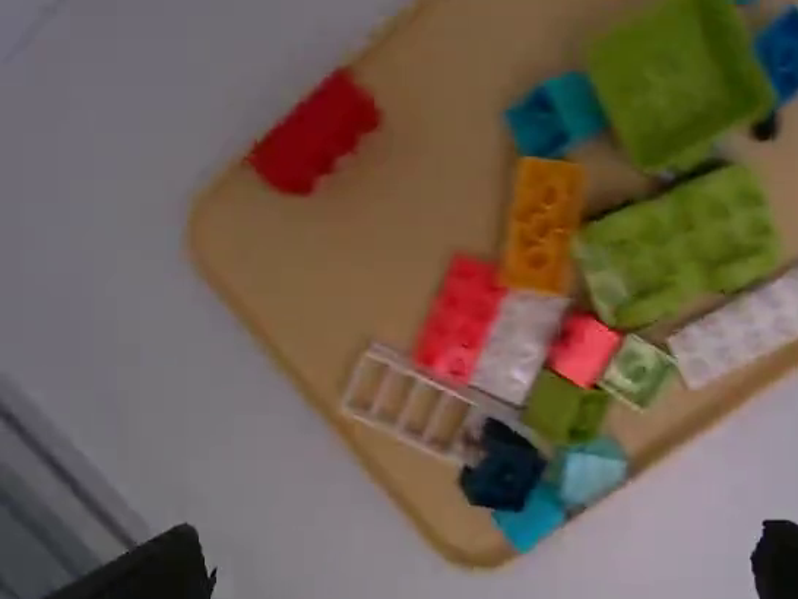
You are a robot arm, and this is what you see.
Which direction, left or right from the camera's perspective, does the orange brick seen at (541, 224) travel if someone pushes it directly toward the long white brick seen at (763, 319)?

Right.

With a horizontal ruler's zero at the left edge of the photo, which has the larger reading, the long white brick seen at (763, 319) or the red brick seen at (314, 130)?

The long white brick.

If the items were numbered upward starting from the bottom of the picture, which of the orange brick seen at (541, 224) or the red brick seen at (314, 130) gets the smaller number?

The orange brick.

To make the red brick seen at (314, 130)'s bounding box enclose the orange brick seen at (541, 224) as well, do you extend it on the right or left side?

Right.

